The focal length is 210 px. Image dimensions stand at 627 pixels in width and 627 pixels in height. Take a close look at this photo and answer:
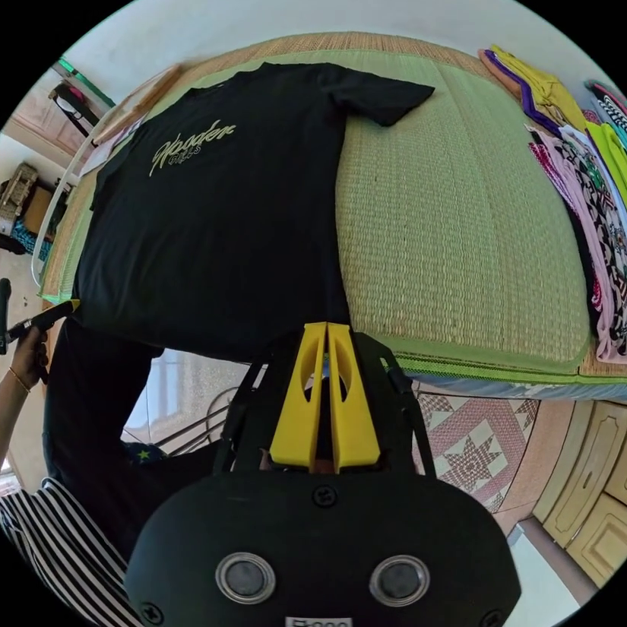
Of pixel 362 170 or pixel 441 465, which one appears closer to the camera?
pixel 362 170

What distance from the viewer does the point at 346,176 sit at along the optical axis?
299 mm

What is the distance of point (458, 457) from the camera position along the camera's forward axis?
80.3 cm

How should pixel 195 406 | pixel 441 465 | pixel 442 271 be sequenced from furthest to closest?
1. pixel 195 406
2. pixel 441 465
3. pixel 442 271

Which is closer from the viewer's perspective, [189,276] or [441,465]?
[189,276]

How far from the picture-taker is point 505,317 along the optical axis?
219 mm

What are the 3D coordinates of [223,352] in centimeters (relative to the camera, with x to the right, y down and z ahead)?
(-13.2, 5.4, 29.3)

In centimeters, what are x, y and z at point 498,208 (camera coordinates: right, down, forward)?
(29.3, -18.0, 24.5)

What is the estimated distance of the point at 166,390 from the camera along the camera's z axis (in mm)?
1266

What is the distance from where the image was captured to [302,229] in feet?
0.947

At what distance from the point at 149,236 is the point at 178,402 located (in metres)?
1.305

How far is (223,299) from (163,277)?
147 mm

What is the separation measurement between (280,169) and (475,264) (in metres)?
0.335

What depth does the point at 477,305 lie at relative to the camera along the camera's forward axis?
9.07 inches

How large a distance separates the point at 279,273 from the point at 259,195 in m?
0.145

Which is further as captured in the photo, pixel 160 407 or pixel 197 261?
pixel 160 407

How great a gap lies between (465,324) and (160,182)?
65.5 centimetres

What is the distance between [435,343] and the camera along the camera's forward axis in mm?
232

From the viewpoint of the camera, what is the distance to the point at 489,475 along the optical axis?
2.429 feet

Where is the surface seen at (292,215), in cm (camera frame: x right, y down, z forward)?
(-3.1, -14.3, 29.6)

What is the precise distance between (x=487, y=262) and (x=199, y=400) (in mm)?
1515

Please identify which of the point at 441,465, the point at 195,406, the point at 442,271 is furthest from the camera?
the point at 195,406

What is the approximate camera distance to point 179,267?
1.052 feet
